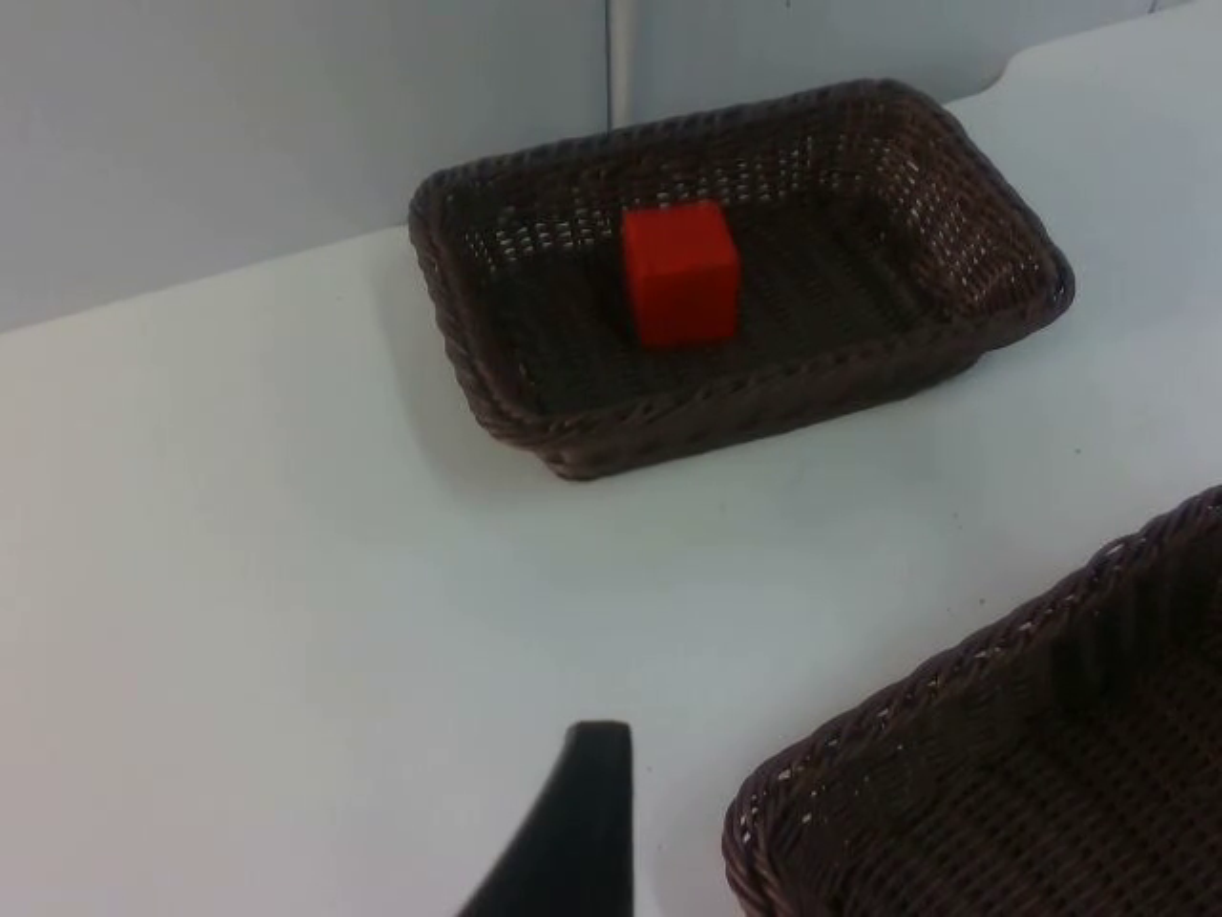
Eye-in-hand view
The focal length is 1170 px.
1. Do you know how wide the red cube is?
5.3 cm.
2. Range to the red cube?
56.5 cm.
